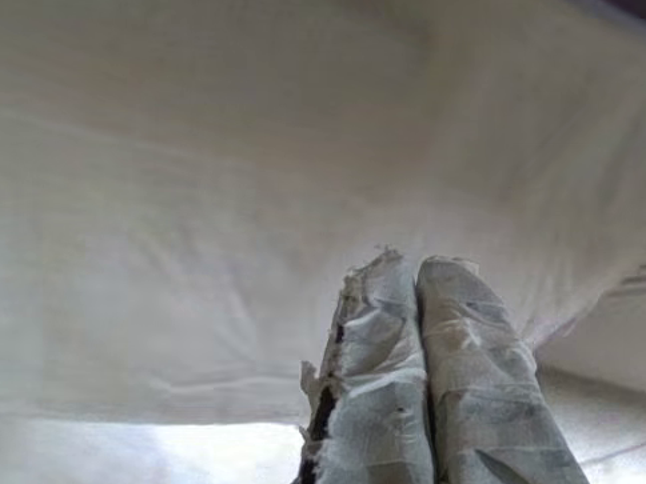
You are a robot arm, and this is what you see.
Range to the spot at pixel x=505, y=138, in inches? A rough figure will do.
13
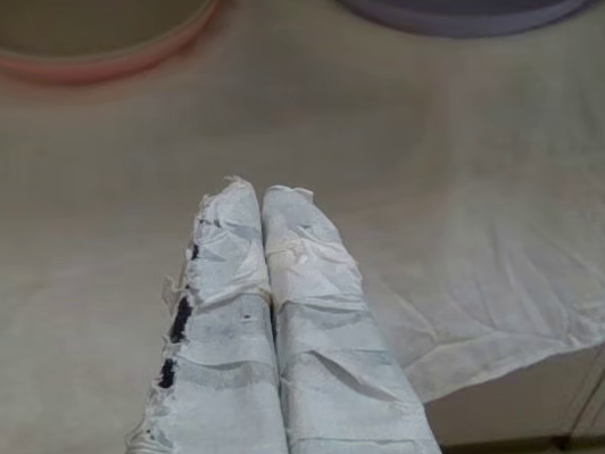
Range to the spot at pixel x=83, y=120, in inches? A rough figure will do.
18
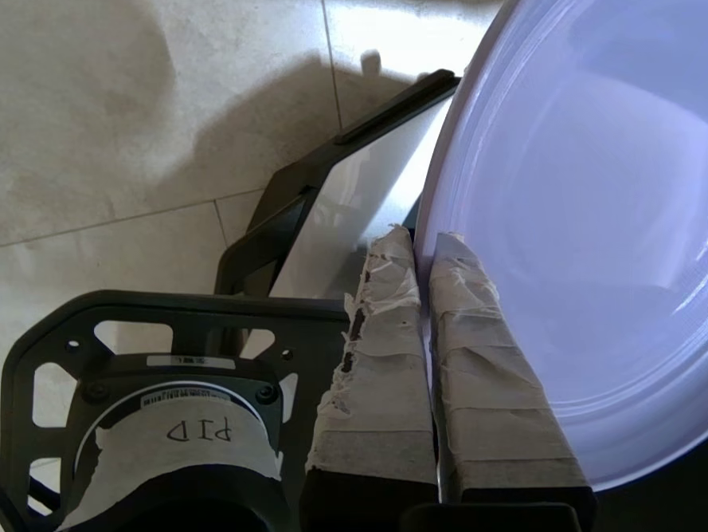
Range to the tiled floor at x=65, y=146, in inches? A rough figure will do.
24
